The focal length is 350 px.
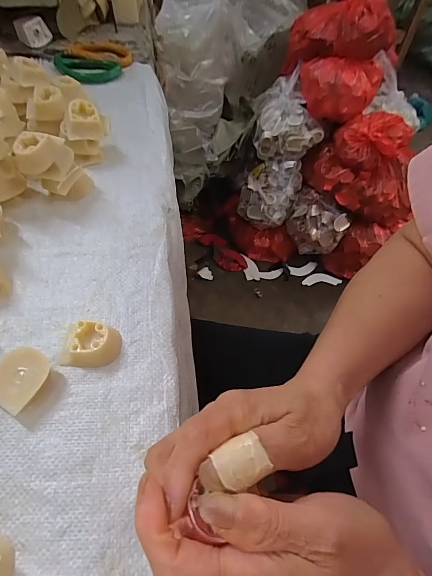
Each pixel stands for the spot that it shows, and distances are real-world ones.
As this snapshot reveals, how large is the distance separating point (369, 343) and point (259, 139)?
3.506 ft

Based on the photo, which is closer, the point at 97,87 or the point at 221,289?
the point at 97,87

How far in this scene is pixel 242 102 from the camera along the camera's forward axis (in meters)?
1.197

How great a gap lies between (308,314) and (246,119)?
656mm

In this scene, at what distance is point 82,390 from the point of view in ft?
0.835

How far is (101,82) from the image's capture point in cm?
51.1

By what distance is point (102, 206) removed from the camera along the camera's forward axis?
1.226ft

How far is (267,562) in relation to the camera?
0.128 metres

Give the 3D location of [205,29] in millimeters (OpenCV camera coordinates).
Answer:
(-33, -639, 994)

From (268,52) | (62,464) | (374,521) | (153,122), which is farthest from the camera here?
(268,52)

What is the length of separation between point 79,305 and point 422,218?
28.4cm

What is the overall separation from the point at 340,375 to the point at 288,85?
1165 millimetres

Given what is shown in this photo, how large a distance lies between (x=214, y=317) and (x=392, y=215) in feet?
2.113

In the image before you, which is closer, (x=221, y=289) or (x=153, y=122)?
(x=153, y=122)

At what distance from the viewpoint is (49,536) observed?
0.194 m

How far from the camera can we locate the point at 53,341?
27.9 centimetres

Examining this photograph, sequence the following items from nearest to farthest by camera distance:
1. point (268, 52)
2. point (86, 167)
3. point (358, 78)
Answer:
point (86, 167) → point (358, 78) → point (268, 52)

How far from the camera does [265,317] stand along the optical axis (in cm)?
117.4

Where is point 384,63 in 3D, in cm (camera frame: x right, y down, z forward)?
(49.5, -65.1, 119.5)

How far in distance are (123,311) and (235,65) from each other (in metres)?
1.113

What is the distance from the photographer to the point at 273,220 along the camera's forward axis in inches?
48.40

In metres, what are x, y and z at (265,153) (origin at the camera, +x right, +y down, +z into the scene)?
(0.151, -0.410, 1.193)
